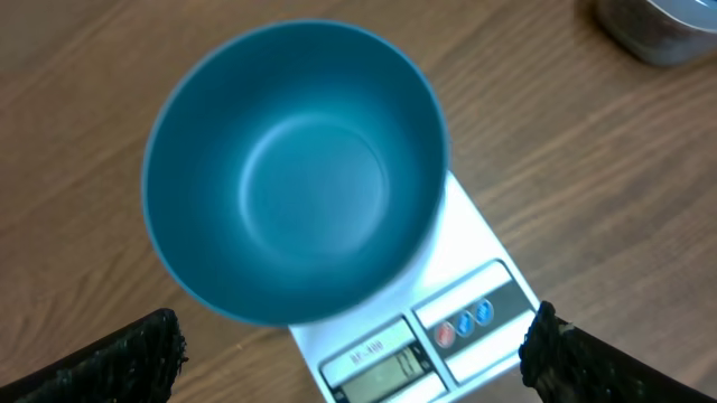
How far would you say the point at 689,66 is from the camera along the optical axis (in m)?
0.264

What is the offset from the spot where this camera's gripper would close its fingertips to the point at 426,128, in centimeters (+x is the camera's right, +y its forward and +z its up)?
(3.9, 11.5, 7.6)

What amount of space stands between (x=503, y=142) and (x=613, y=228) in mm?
95

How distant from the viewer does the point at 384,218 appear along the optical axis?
24.2 cm

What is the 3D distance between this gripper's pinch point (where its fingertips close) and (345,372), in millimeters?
165

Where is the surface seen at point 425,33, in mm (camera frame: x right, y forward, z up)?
(55, 308, 144)

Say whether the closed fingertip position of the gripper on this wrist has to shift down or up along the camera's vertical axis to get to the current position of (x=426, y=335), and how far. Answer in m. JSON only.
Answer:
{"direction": "down", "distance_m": 0.053}

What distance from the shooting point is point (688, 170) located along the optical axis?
249mm

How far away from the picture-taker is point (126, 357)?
0.244ft

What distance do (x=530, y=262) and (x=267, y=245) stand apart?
0.183m

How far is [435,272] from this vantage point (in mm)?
243

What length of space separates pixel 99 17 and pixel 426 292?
1.410 ft

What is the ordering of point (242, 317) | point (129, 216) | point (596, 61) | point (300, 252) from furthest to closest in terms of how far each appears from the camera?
point (129, 216), point (596, 61), point (300, 252), point (242, 317)

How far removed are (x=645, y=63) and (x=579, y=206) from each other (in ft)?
0.405

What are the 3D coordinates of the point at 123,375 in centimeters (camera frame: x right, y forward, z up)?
(-4.9, 7.5, -3.6)

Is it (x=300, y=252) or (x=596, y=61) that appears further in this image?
(x=596, y=61)

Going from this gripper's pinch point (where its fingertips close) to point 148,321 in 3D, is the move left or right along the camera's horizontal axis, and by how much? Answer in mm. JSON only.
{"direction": "left", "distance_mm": 48}

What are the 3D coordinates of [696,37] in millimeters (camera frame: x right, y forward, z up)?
(209, 225, 103)

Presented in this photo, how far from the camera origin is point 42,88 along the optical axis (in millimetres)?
369

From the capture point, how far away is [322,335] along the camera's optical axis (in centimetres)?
24.6

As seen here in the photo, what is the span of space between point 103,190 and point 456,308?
1.048 feet

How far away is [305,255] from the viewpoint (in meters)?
0.248

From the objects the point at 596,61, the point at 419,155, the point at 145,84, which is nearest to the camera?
the point at 419,155

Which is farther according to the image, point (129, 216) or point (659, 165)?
point (129, 216)

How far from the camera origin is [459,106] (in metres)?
0.287

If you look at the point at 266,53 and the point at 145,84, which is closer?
the point at 266,53

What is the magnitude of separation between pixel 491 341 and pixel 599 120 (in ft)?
0.591
